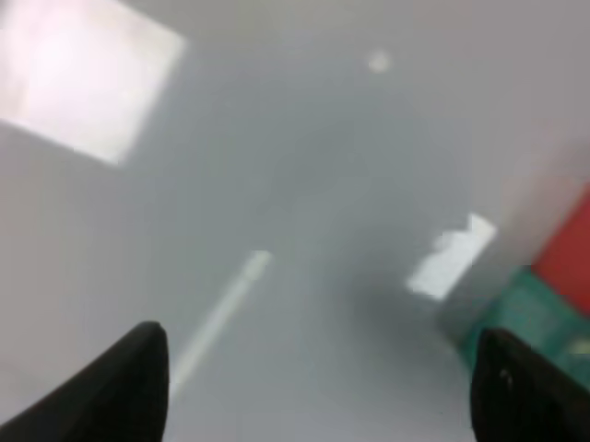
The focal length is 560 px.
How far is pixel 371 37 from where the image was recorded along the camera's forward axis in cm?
21.3

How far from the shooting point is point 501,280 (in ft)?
0.76

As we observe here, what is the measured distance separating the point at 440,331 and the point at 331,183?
7.7 cm

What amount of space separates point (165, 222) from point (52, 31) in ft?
0.28

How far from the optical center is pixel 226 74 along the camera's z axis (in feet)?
0.71

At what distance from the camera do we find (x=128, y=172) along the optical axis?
0.23 m

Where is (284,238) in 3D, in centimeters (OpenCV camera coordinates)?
(-0.4, 0.9, 23.0)

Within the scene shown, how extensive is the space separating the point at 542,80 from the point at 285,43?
0.10 metres

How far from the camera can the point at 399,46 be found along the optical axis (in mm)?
213

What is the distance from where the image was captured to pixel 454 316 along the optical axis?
234mm

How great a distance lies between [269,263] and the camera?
0.760 ft

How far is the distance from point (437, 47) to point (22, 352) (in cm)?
21.0

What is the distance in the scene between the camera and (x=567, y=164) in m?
0.22

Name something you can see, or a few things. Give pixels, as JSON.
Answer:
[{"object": "red cube", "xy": [572, 250]}, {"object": "teal cube", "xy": [525, 313]}]

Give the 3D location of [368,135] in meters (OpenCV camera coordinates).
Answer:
(0.029, -0.032, 0.221)
